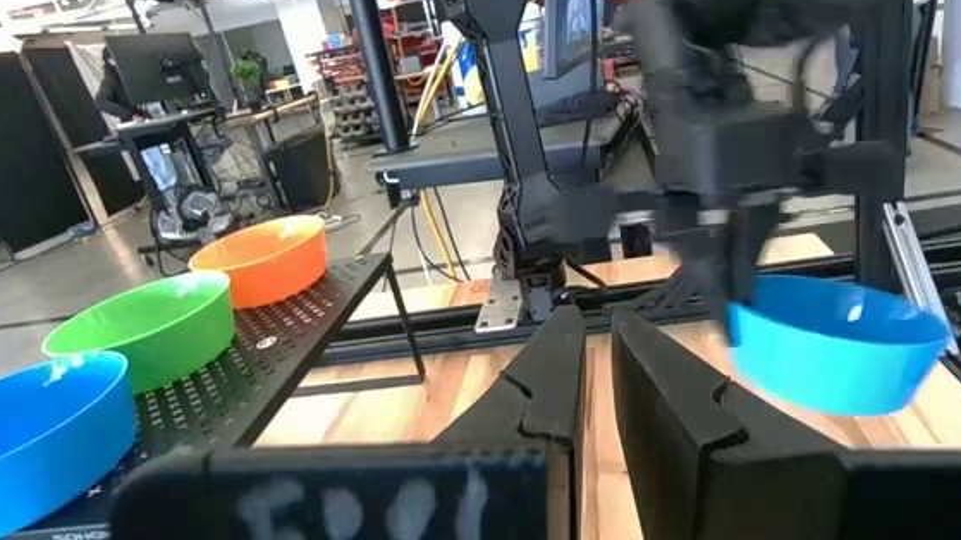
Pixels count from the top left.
Prompt: Checking: how far is the blue mini bowl at (47, 454) from my camera right now? Answer in a sentence.
Response: The blue mini bowl at (47, 454) appears at a camera distance of 266 millimeters.

Prompt: Which way should the end effector shift to line up with the blue mini bowl at (47, 454), left or right? Answer in a sentence.
Response: In the photo, the blue mini bowl at (47, 454) is found to the left of the gripper.

